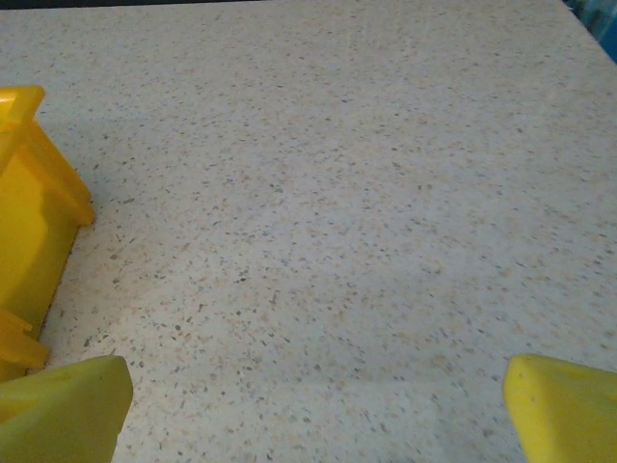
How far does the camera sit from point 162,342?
0.197 m

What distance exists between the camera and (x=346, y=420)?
17.4 centimetres

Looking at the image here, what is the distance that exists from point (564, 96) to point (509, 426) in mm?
270

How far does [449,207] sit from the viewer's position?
9.57 inches

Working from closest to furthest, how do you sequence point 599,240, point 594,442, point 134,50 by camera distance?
point 594,442
point 599,240
point 134,50

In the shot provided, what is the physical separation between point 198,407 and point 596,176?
0.289m

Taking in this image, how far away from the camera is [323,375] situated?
0.610 feet

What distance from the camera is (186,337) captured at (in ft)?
0.651

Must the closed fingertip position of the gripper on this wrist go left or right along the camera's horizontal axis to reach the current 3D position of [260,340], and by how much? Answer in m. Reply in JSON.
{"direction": "left", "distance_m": 0.027}

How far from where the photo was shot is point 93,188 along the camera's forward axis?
10.25 inches

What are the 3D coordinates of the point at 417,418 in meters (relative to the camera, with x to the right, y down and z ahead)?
(0.050, 0.085, 0.174)

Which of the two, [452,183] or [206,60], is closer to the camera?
[452,183]

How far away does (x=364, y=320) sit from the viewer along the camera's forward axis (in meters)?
0.201

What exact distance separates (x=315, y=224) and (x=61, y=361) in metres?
0.157

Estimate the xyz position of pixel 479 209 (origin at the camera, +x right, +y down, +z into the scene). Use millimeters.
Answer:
(109, -16, 242)

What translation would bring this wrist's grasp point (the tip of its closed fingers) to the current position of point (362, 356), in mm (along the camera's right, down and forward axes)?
(25, 27, 98)

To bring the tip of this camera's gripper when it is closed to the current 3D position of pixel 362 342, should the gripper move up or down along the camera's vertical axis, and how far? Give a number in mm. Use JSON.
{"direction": "down", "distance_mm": 21}

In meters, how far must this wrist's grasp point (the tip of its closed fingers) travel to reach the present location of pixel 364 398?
0.100

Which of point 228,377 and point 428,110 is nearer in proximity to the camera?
point 228,377

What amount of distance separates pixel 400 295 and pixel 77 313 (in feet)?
0.589

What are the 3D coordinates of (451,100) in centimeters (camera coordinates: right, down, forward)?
(11.6, -11.0, 30.6)

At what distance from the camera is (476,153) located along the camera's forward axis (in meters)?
0.271

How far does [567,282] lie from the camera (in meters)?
0.211

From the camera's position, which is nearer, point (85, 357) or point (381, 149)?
point (85, 357)

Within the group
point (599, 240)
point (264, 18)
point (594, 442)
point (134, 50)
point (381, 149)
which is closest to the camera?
point (594, 442)

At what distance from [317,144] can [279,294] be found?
0.406 ft

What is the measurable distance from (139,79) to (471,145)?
0.286 meters
